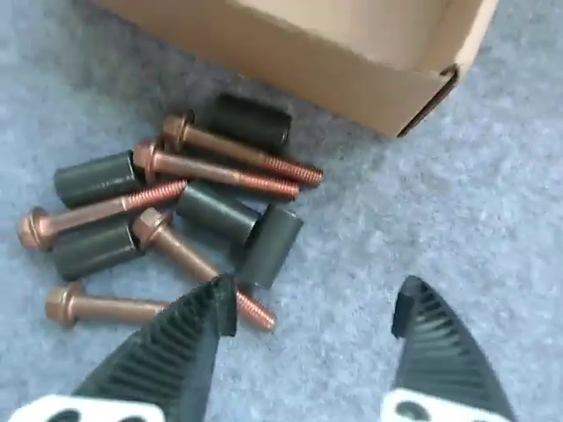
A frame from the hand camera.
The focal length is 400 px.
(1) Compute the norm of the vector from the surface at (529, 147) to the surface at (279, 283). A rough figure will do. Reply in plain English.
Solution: The surface at (529, 147) and the surface at (279, 283) sit about 13 centimeters from each other.
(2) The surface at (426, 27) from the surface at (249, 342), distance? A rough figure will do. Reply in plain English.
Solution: The distance separating the surface at (426, 27) and the surface at (249, 342) is roughly 17 centimeters.
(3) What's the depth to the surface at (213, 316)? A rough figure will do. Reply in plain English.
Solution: The distance between the lens and the surface at (213, 316) is 11 centimeters.
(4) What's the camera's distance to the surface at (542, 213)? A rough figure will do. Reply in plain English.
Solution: The distance from the camera to the surface at (542, 213) is 19 centimeters.
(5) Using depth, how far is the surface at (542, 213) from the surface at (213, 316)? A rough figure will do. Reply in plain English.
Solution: The Euclidean distance from the surface at (542, 213) to the surface at (213, 316) measures 16 centimeters.
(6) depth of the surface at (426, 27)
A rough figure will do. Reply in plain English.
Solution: The surface at (426, 27) sits 19 centimeters from the camera.
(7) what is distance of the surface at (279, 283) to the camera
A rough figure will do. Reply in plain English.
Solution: The distance between the camera and the surface at (279, 283) comes out to 18 centimeters.
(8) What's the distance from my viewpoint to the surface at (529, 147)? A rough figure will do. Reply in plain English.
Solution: Measured from the camera, the surface at (529, 147) is 19 centimeters away.
